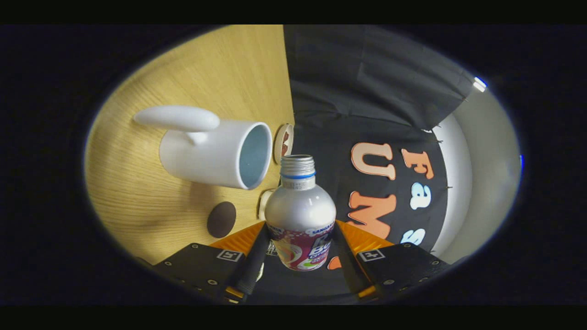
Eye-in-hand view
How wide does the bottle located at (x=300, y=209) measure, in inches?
2.3 in

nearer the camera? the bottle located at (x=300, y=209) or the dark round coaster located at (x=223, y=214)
the bottle

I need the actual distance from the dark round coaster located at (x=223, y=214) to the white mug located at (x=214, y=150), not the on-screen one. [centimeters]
23.3 cm

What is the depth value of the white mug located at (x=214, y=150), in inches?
3.9 in

